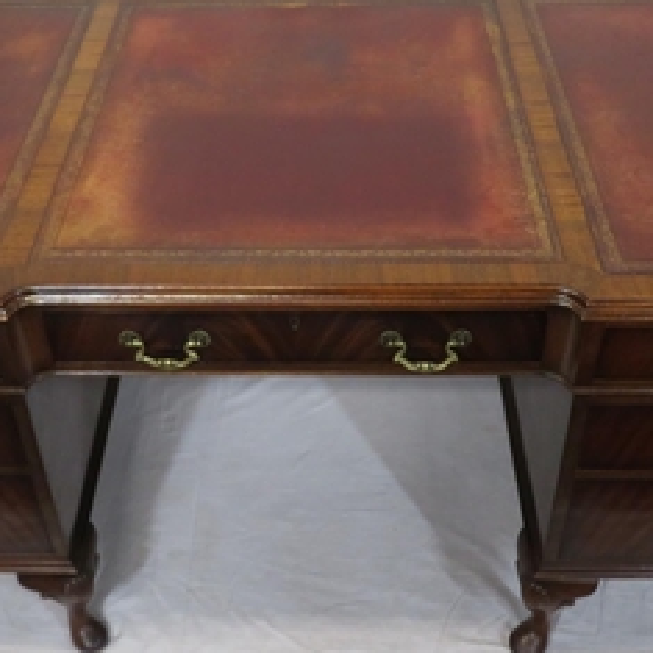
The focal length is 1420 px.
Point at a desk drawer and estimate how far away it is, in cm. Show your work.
Pixel: (304, 340)
Edge pixels: (54, 340), (543, 340)
Size in the image = 543 − 54 = 489 px
Actual size ≈ 56.8 cm
Depth = focal length × actual size ÷ size in the image = 1420 × 56.8 ÷ 489 = 164.9 cm
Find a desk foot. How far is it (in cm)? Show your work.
Pixel: (76, 593)
Edge pixels: (79, 537), (87, 651)
Size in the image = √((87 − 79)² + (651 − 537)²) = 114 px
Actual size ≈ 15.5 cm
Depth = focal length × actual size ÷ size in the image = 1420 × 15.5 ÷ 114 = 193.1 cm
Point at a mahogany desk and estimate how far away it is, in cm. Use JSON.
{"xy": [309, 254], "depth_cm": 162.7}
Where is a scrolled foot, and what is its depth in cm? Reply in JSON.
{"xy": [540, 601], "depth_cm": 189.3}
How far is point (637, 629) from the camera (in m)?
2.024
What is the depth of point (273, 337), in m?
1.647
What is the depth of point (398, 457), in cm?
230.3
